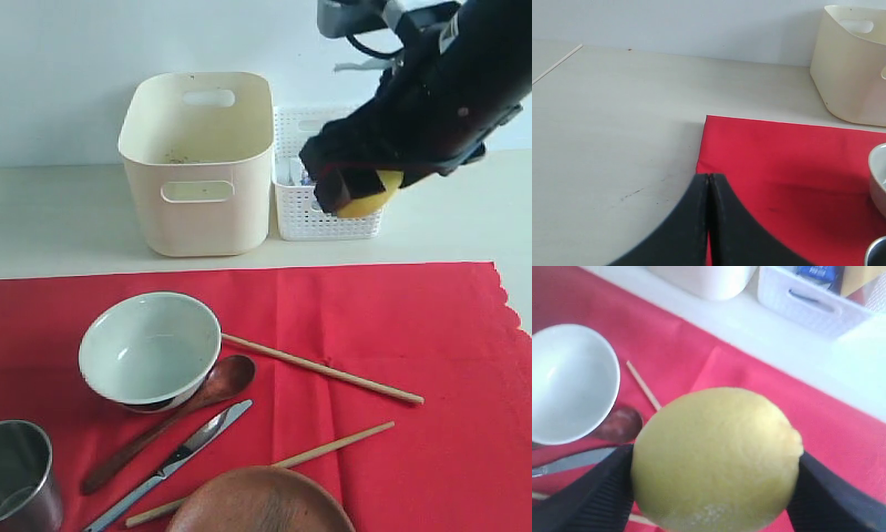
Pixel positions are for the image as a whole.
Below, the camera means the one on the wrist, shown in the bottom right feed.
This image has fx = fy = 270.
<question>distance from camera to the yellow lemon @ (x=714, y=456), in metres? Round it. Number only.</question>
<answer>0.09</answer>
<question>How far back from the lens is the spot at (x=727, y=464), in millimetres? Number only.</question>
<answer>89</answer>
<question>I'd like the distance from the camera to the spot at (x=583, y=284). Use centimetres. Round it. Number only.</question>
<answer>37</answer>
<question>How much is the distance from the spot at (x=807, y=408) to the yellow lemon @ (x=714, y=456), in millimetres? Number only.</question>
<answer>263</answer>
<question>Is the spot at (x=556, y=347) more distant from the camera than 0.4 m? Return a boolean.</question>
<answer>False</answer>
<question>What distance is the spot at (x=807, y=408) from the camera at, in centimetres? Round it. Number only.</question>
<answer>33</answer>
